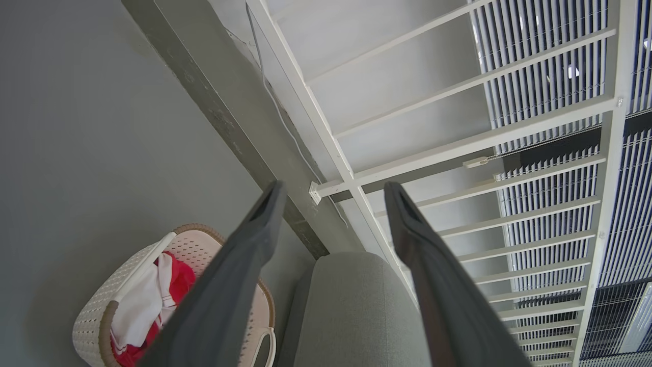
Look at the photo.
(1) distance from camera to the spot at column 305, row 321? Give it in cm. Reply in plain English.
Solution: Estimated at 61.9 centimetres.
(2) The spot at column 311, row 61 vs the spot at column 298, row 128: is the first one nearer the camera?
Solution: yes
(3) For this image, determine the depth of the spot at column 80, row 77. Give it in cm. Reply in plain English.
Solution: About 41.9 centimetres.
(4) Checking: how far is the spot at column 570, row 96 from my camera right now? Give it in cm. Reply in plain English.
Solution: It's about 69.0 centimetres away.
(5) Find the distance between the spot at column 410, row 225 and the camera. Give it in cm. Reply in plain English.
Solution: About 8.1 centimetres.
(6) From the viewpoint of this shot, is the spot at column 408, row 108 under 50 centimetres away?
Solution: no
